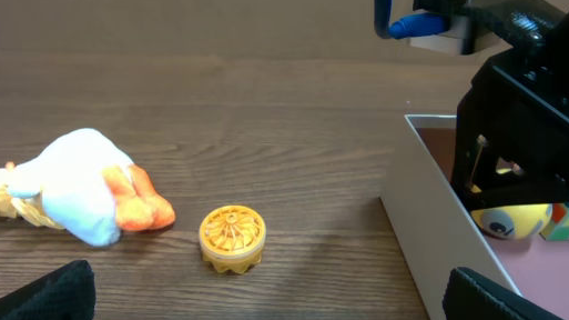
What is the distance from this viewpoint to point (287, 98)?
0.494 metres

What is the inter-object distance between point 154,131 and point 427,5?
0.319 m

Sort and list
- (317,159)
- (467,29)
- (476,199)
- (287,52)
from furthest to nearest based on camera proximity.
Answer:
(287,52)
(317,159)
(476,199)
(467,29)

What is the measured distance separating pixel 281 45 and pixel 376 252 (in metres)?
0.400

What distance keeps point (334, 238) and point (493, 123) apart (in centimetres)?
16.7

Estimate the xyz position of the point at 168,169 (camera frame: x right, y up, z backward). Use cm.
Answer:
(-11.9, -1.0, -36.3)

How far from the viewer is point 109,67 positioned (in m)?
0.538

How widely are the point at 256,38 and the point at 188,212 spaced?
358 mm

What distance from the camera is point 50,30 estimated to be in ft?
1.812

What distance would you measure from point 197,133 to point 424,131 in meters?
0.244

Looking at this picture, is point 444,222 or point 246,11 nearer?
point 444,222

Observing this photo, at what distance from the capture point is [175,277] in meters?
0.269

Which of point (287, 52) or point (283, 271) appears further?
point (287, 52)

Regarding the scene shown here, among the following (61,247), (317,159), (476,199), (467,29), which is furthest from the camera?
(317,159)

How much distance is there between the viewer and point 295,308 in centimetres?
25.7

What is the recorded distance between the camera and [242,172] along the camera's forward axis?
36.6 centimetres

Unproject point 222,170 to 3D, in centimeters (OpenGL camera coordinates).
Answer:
(-6.4, -1.1, -36.7)

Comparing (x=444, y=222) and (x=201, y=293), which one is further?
(x=201, y=293)

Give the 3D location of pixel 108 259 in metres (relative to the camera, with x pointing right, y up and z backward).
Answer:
(-0.137, -0.077, -0.275)

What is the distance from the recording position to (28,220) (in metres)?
0.274

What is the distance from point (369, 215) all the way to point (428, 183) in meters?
0.086

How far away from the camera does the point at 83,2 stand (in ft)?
1.737

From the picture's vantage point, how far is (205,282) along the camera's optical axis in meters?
0.267
